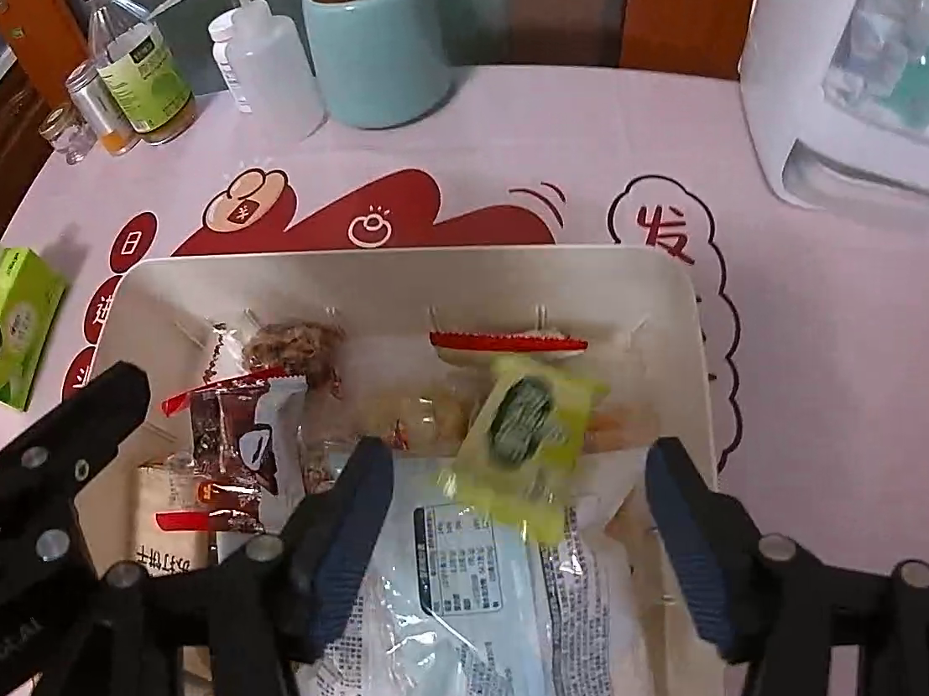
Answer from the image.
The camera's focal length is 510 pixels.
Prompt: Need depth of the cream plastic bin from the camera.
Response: About 0.264 meters from the camera.

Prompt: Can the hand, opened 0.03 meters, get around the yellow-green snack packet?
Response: no

